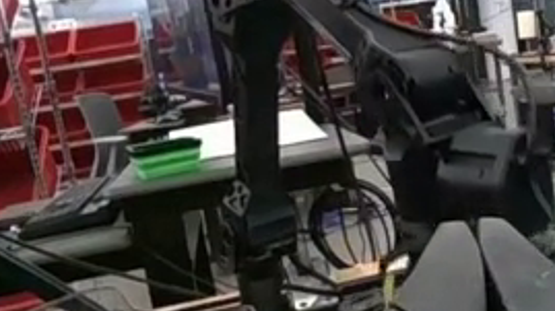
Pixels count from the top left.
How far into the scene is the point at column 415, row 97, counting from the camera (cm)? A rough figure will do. 47 cm.
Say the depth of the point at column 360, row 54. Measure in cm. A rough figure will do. 53 cm.
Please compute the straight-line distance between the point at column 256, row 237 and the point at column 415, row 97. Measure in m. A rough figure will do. 0.34 m.
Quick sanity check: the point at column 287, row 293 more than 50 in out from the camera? No.
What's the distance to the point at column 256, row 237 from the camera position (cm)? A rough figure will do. 76 cm.
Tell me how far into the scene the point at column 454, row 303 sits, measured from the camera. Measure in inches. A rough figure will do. 3 in.
